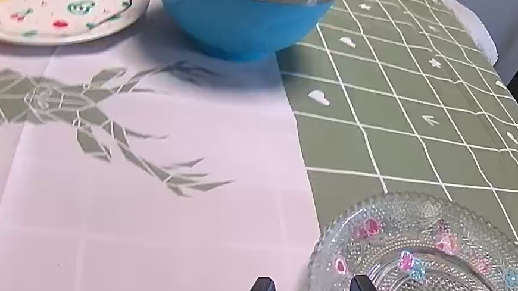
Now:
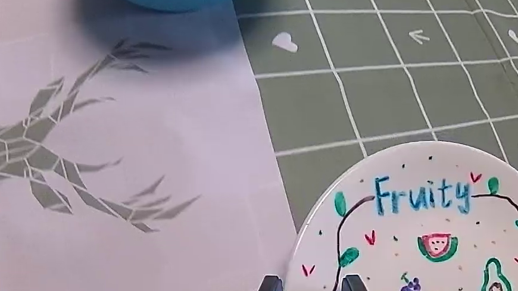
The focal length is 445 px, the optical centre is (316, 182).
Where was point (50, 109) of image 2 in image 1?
[110, 85]
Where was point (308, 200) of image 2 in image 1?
[333, 210]
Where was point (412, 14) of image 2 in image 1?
[425, 104]
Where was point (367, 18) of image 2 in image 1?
[388, 99]
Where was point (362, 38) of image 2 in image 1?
[383, 110]
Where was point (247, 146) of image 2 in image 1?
[281, 156]
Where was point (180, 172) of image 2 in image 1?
[218, 159]
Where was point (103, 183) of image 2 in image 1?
[147, 148]
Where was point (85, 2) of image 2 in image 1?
[153, 33]
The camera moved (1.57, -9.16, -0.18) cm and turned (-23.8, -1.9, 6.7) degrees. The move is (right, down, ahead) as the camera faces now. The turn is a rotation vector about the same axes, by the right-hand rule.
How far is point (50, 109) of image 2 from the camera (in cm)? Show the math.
Match in image 1: (110, 85)
Lens distortion: too large to triangulate
Depth: about 19.6 cm
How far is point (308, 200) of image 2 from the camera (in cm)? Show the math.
Match in image 1: (333, 210)
Lens distortion: small
Corrected for the turn = (333, 210) rotated by (23.8, 1.9, -6.7) degrees = (341, 15)
Disparity in y = 15 - 200 = -185 px
Pixels from centre = 15 - 182 = -167 px
Depth = (focal length * move down - pixels from centre * move ahead) / disparity = (445 * (-9.16) - (-167) * (-0.18)) / (-185) = (-4076.2 - 30.06) / (-185) = -4106.26 / (-185) = 22.2 cm
